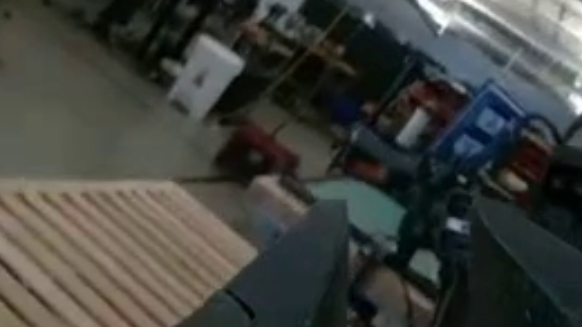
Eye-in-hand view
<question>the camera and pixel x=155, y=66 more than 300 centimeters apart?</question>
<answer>yes</answer>
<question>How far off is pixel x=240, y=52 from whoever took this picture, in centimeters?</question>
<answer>572.0</answer>
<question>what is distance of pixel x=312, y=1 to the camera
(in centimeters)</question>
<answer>556.9</answer>
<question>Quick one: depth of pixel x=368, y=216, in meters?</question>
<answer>2.234</answer>
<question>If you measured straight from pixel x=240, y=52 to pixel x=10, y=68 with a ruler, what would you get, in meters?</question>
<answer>1.833</answer>
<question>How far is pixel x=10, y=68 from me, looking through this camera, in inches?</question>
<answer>175.0</answer>
